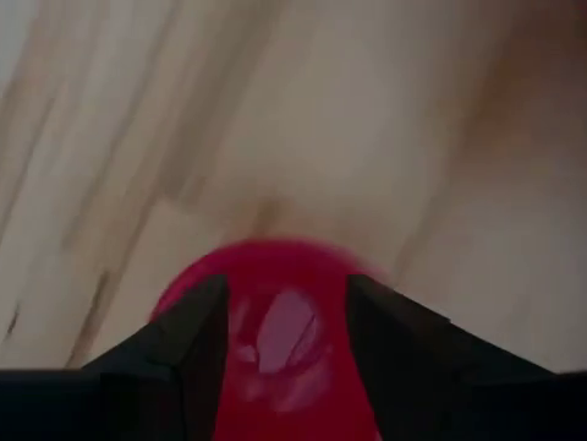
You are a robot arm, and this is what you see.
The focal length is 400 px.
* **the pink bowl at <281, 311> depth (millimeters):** 196
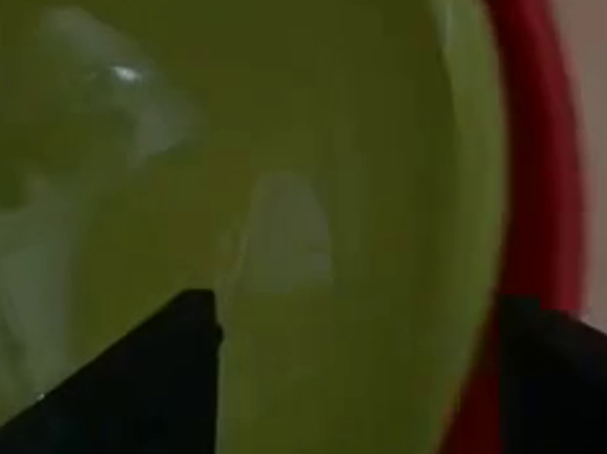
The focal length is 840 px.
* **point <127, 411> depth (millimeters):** 71
